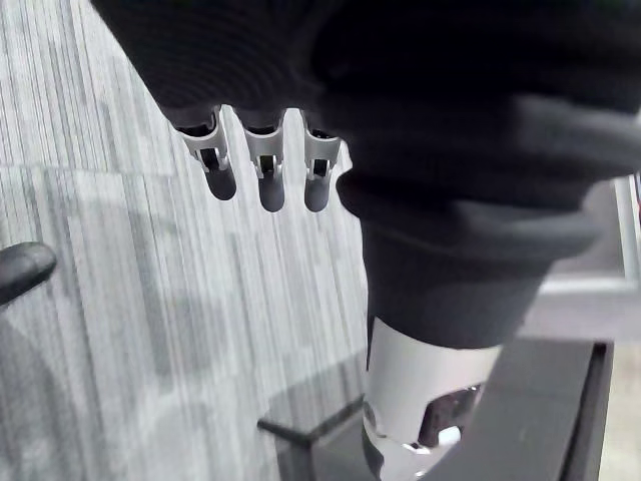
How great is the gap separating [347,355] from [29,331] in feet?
2.522

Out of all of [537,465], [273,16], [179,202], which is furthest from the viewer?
[179,202]

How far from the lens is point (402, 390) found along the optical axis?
0.069 meters

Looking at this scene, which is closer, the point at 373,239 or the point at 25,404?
the point at 373,239

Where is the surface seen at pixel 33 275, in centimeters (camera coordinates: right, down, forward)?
(-42.9, 3.7, 43.8)

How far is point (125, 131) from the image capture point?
609mm

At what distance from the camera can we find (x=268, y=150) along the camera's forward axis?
0.515 feet

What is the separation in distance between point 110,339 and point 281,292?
0.391 m

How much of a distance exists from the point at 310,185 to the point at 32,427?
63.9 cm

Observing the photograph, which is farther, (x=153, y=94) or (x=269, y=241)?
(x=269, y=241)

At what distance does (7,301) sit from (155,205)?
282mm

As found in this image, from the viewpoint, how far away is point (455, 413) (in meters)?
0.074

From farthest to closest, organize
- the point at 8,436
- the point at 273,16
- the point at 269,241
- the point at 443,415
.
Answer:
the point at 269,241
the point at 8,436
the point at 443,415
the point at 273,16

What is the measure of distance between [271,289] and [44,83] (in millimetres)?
601

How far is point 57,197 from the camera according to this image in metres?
0.530

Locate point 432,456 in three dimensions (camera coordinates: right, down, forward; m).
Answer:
(0.029, 0.057, 0.084)

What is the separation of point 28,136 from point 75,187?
0.102 metres

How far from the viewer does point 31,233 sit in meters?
0.504

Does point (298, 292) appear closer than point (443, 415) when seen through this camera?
No

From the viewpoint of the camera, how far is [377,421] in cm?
7.9

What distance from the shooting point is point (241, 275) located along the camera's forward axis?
0.759 metres

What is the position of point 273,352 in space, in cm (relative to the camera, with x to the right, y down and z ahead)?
(-14.6, 27.1, 80.2)

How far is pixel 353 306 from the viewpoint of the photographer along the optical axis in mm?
1027
